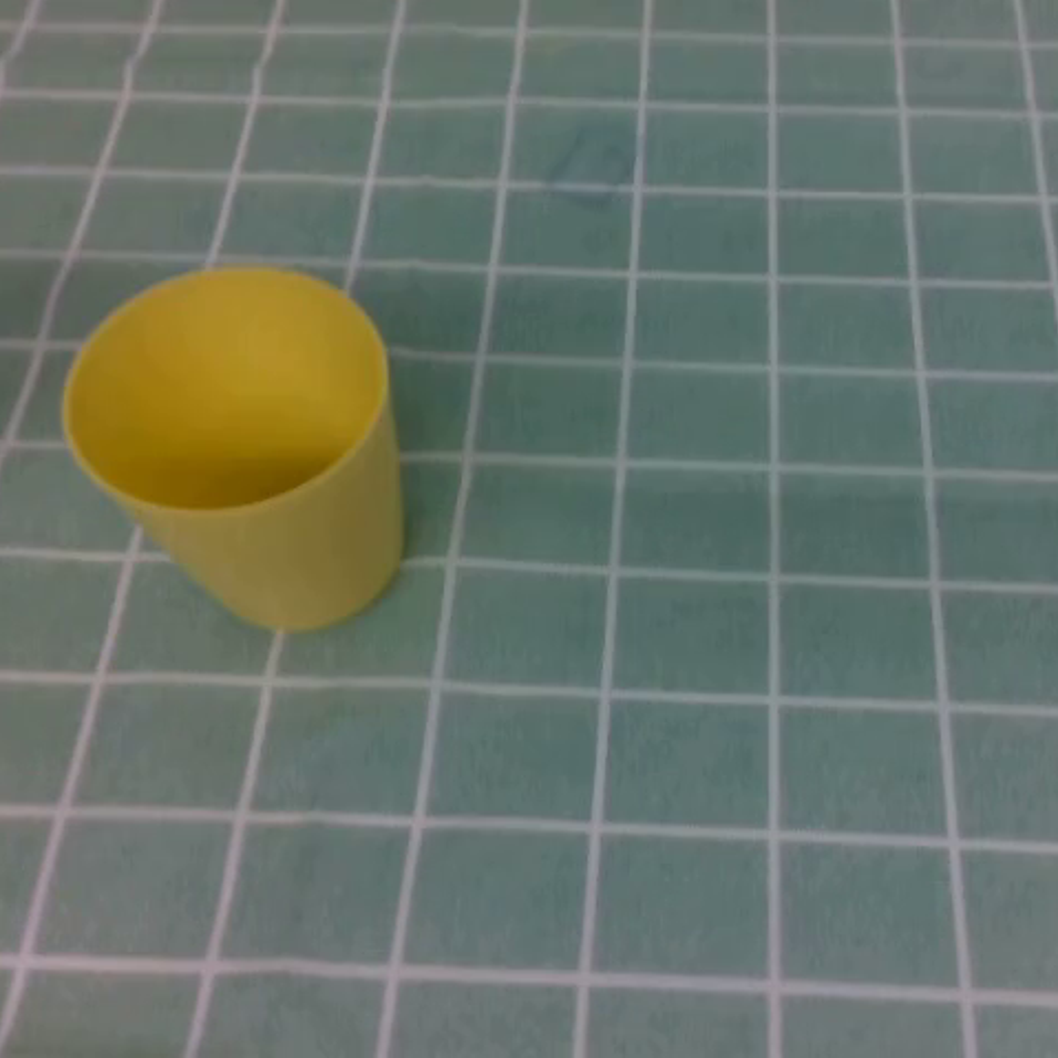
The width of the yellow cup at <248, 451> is 0.103 metres.
